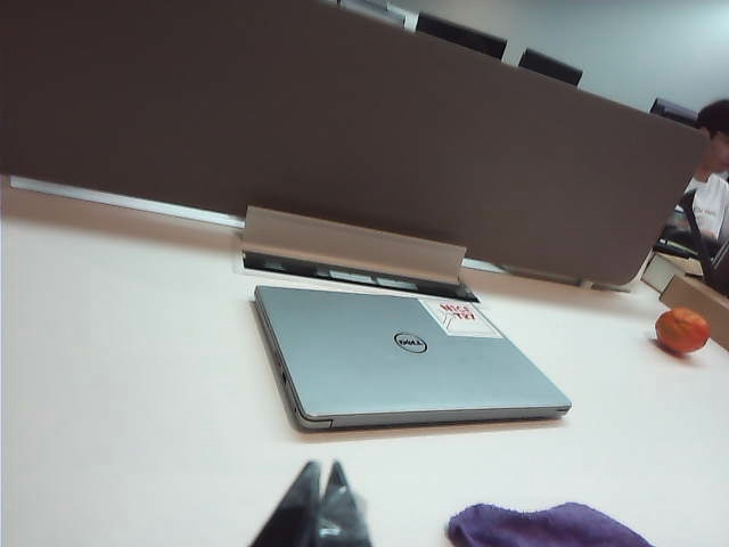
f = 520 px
**The rag at (537, 525) sideways from the fingers: how far? Use a full sentence.**
Seen from the wrist camera, the rag at (537, 525) is offset from the fingertips by 0.133 m right.

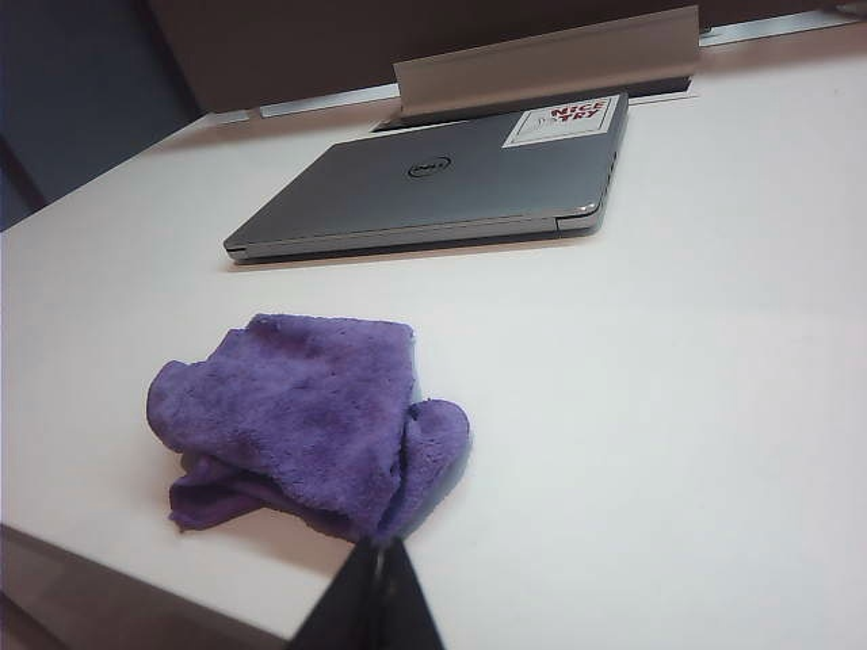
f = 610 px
**The rag sideways from the fingers: how far? Use a full sentence.**
Seen from the wrist camera, the rag is offset from the fingertips by 0.057 m left.

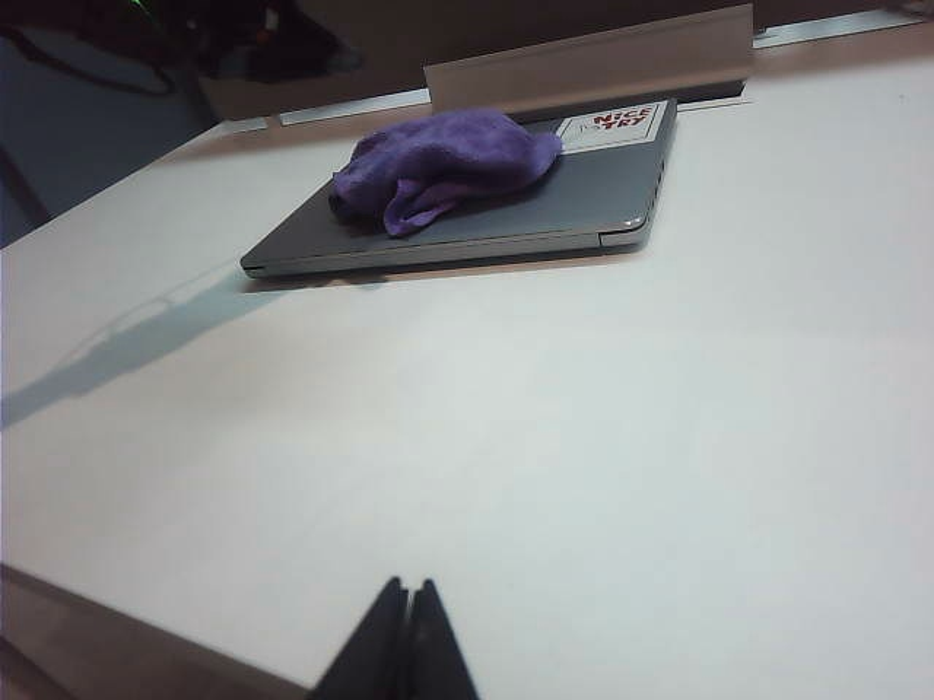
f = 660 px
**The laptop at (584, 203) sideways from the fingers: how far? Use a full sentence.**
Seen from the wrist camera, the laptop at (584, 203) is offset from the fingertips by 0.076 m right.

